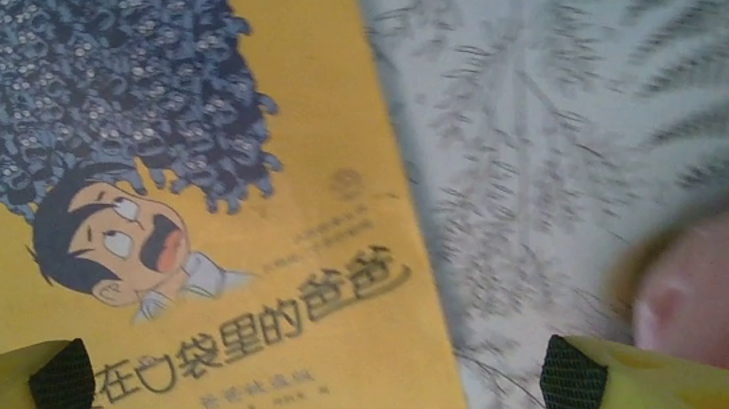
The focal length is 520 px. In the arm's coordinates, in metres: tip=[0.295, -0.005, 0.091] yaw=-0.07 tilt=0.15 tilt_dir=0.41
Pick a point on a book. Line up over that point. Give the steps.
Book: pixel (143, 119)
Spot straight below the gripper: (285, 208)
Error right in the image ≈ -0.038 m
Error up in the image ≈ 0.027 m
Image right, in the arm's axes = (cos(yaw), sin(yaw)) = (cos(-0.07), sin(-0.07)) = (0.998, -0.070)
Image up, in the arm's axes = (-sin(yaw), cos(yaw)) = (0.070, 0.998)
Move = error right × image right + error up × image up = -0.038 × (0.998, -0.070) + 0.027 × (0.070, 0.998) = (-0.036, 0.030) m
Goal = tip + move = (0.295, -0.005) + (-0.036, 0.030) = (0.259, 0.025) m
Distance to move = √((-0.036)² + 0.030²) = 0.047 m
Lined up already (within 0.02 m)? 0.047 ≥ 0.02, so no
